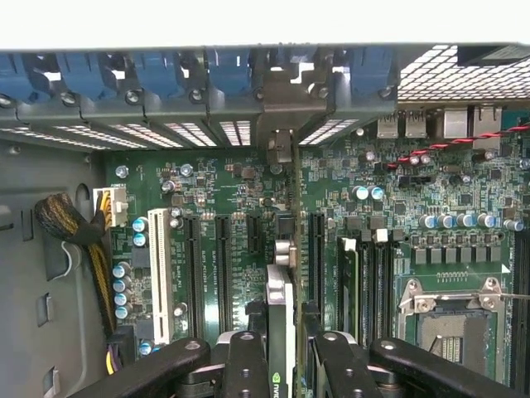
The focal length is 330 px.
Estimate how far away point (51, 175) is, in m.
0.17
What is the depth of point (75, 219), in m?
0.15
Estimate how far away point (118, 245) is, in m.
0.21
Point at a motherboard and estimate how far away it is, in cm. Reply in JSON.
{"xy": [407, 253], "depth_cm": 22.1}
